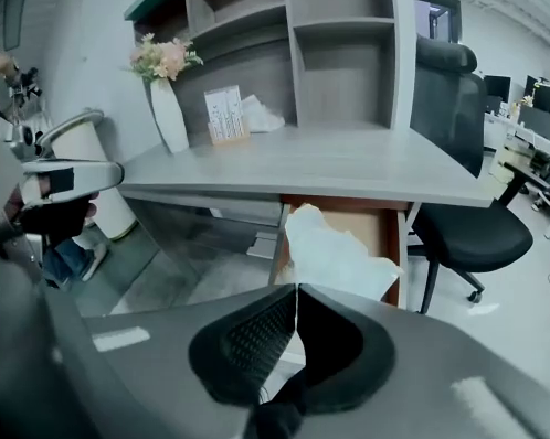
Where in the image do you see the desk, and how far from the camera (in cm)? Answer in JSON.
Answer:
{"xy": [311, 164], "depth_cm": 22.6}

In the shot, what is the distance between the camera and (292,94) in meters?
0.462

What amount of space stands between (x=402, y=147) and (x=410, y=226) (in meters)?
0.148

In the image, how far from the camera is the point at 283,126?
467 millimetres

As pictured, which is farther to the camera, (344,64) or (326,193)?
(344,64)

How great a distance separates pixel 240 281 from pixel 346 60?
102.0 cm

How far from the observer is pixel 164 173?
0.323m

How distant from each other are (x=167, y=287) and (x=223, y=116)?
909mm

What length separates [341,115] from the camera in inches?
17.78

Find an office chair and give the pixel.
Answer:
[467,223]

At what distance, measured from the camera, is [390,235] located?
24.3 cm

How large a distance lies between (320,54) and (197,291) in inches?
45.72

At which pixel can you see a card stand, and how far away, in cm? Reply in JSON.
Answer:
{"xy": [226, 113], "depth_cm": 38.4}

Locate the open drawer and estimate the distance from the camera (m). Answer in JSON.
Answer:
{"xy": [373, 221], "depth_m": 0.273}

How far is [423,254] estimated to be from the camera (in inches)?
25.94

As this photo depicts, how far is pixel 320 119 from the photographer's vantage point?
48.5cm

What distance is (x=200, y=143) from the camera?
1.548 ft

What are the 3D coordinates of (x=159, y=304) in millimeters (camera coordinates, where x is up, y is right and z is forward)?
(-484, -655, 824)

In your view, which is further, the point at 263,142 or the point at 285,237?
the point at 263,142

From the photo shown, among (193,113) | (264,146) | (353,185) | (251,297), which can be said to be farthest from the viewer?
(193,113)

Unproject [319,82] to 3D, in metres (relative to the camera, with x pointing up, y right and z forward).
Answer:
(0.428, 0.127, 0.409)
